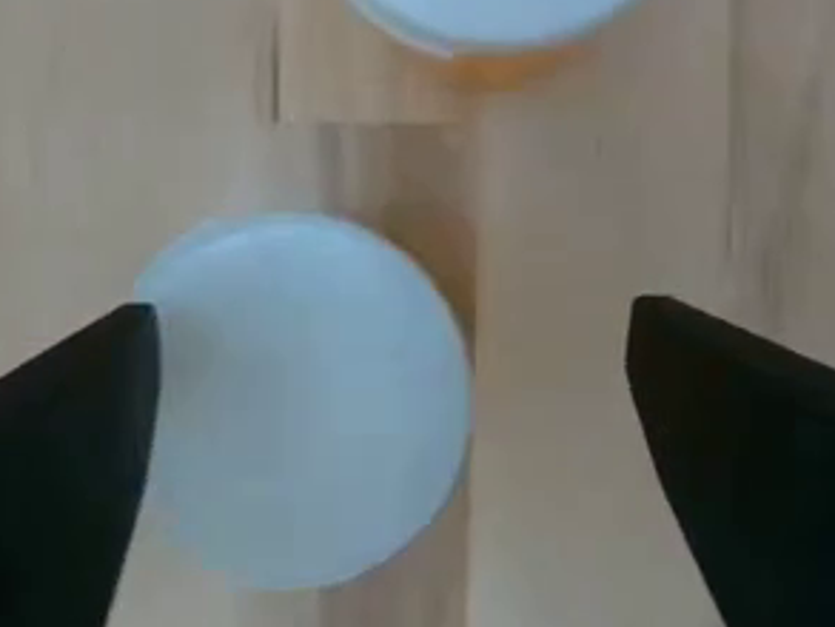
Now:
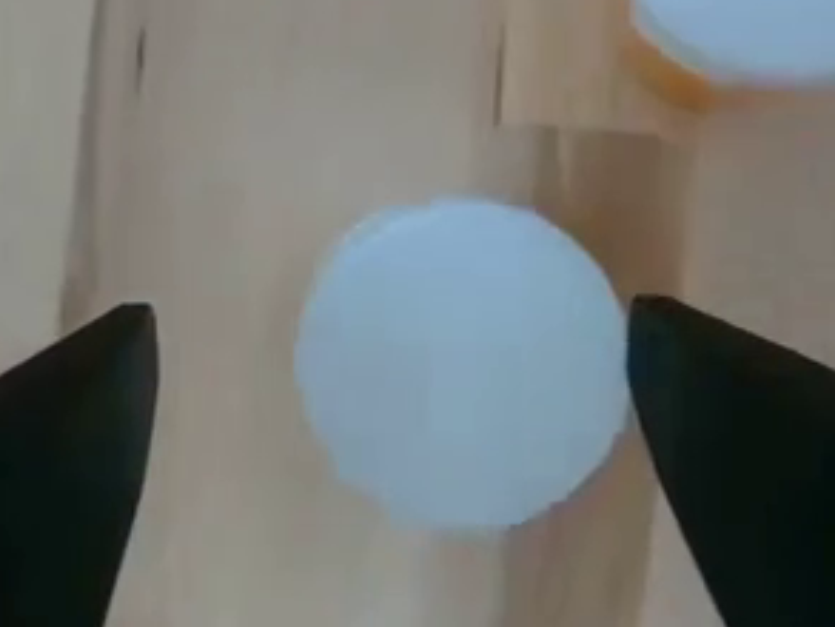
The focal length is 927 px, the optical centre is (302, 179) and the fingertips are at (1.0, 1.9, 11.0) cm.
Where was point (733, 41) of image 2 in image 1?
[460, 10]
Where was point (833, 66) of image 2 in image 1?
[551, 26]
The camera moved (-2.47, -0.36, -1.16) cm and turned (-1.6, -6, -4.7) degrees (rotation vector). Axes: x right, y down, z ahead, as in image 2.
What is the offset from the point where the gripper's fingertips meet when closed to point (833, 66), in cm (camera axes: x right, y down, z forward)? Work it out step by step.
Same point in image 1: (551, 26)
Lens distortion: small
Without the rotation = (551, 26) rotated by (1.6, 6, 4.7) degrees = (673, 19)
Shift in x = 673 - 833 = -160 px
Pixels from centre = 673 - 302 = 371 px
Depth = (focal length * move right - pixels from centre * move ahead) / shift = (927 * (-2.47) - 371 * (-1.16)) / (-160) = (-2289.69 - (-430.36)) / (-160) = -1859.33 / (-160) = 11.6 cm
Right of the camera = (x - centre x) * depth / focal length = (833 - 302) * 11.6 / 927 = 6.6 cm
Down from the camera = (y - centre y) * depth / focal length = (66 - 179) * 11.6 / 927 = -1.4 cm
From the fingertips = (right, down, depth) - fingertips = (6.6, -1.4, 11.6) - (1.0, 1.9, 11.0) = (5.6, -3.3, 0.6) cm
Between the fingers? no
